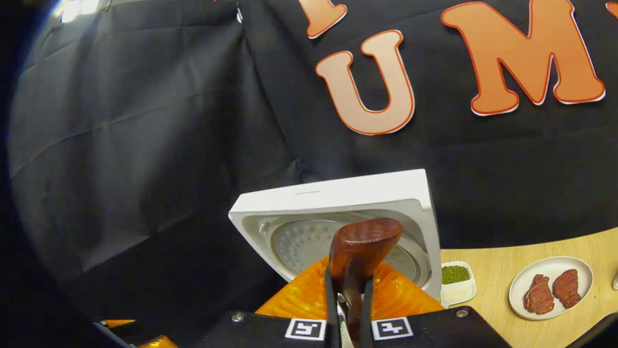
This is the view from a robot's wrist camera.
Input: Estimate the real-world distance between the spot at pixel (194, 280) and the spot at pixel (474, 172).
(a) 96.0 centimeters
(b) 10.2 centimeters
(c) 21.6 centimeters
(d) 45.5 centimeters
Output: (a)
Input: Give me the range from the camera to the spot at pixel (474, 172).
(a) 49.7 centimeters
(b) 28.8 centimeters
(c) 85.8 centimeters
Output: (a)
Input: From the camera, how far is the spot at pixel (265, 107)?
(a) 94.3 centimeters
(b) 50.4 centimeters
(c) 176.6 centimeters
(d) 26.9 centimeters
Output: (a)
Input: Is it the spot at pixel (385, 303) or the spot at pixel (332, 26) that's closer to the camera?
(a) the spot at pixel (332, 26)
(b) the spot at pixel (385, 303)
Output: (b)
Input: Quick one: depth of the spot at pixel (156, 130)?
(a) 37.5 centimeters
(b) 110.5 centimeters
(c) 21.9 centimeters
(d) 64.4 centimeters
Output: (d)
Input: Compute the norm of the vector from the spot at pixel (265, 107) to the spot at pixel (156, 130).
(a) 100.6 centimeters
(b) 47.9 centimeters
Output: (b)
